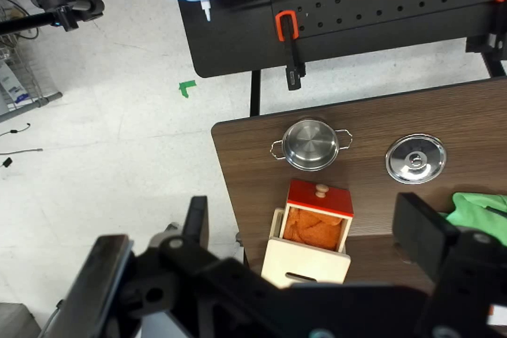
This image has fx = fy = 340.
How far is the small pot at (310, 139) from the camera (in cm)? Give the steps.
Physical size ≈ 9.9 cm
Edges: (303, 170), (319, 120)
Size in pixels = sqrt((319 - 303)^2 + (170 - 120)^2) = 52 px
Depth = focal length * physical size / size in pixels = 340 * 9.9 / 52 = 64.7 cm
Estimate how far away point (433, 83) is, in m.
1.29
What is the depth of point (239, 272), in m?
0.09
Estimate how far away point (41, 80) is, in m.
1.70
